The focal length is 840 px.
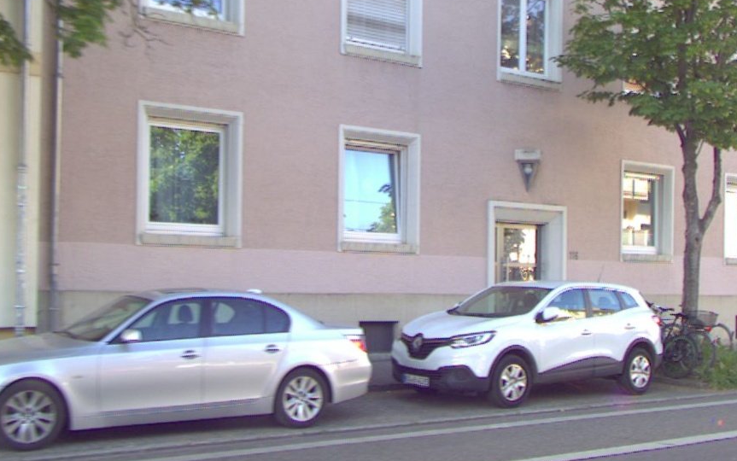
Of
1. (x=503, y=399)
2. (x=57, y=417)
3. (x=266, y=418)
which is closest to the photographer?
(x=57, y=417)

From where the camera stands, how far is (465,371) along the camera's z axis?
416 inches

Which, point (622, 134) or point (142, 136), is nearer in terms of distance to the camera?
point (142, 136)

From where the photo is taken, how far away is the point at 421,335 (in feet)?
35.9

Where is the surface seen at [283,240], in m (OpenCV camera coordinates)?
(-1.38, 0.15, 13.31)

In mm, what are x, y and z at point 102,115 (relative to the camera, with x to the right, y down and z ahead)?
(-3752, -1550, 11751)

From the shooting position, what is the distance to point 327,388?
9401 millimetres

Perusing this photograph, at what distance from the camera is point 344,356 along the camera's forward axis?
31.0 feet

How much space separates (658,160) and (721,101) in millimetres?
4958

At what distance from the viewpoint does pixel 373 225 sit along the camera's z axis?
1455cm

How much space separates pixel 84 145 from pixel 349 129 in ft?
14.7

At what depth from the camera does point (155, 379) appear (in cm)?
825

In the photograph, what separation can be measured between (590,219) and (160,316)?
33.3 feet

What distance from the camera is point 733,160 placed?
19.9 metres

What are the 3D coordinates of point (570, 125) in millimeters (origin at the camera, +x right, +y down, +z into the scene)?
(3968, -1970, 17013)

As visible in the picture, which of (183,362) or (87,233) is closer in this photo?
(183,362)

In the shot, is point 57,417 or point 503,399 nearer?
point 57,417

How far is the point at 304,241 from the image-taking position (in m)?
13.5

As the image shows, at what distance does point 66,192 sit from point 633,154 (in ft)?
38.4

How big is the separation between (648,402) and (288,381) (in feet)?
15.3

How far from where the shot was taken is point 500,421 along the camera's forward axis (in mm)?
8965

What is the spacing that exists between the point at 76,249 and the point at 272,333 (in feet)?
13.1

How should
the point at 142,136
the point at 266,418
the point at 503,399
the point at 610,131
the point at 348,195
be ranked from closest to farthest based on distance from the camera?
the point at 266,418 → the point at 503,399 → the point at 142,136 → the point at 348,195 → the point at 610,131
